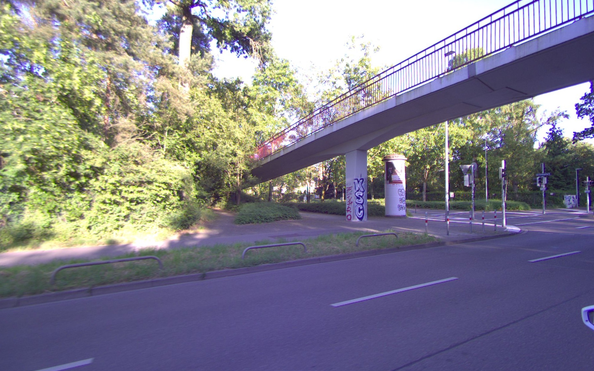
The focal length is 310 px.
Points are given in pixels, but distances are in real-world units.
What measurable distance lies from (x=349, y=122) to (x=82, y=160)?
35.7ft

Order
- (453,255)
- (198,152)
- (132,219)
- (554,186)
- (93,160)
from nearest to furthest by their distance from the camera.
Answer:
(453,255)
(93,160)
(132,219)
(198,152)
(554,186)

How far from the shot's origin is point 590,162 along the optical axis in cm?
5547

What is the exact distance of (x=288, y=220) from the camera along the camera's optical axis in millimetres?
16047

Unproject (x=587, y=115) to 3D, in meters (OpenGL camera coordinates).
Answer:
(39.69, 9.25, -41.60)

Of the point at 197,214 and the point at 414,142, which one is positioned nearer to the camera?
the point at 197,214

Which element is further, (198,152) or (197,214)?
(198,152)

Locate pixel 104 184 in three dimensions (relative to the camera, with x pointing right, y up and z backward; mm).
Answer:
(-6583, 31, -10561)

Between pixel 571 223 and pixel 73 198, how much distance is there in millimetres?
24089

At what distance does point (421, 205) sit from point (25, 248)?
35.2 metres

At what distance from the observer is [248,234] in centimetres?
1135

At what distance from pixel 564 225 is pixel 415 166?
41560 millimetres

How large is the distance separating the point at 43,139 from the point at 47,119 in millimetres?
550

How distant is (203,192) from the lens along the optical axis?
60.9 ft

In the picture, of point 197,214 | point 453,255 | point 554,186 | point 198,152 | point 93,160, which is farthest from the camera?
point 554,186

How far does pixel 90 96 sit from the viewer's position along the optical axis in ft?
29.2

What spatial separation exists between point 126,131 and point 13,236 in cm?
495

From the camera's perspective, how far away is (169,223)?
39.9 feet

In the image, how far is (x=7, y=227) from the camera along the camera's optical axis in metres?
9.48

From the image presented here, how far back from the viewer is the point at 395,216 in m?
19.4

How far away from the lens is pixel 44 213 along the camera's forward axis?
9.86 metres

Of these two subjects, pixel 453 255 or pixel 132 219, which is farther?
pixel 132 219

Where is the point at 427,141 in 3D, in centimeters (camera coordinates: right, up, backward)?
(1901, 610, -4451)
